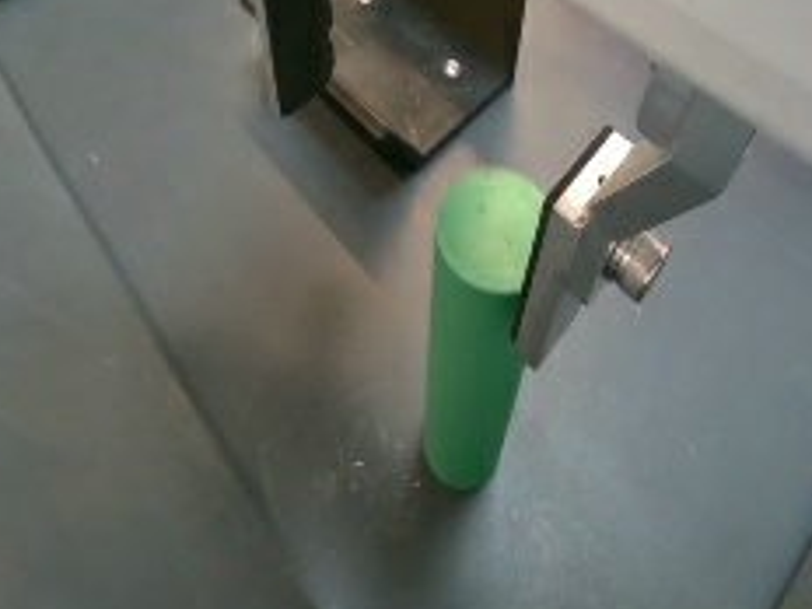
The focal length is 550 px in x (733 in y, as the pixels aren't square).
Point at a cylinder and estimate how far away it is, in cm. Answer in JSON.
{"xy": [488, 225], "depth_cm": 14.3}
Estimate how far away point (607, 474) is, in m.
0.22
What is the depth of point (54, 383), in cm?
19.1
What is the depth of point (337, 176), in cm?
29.2
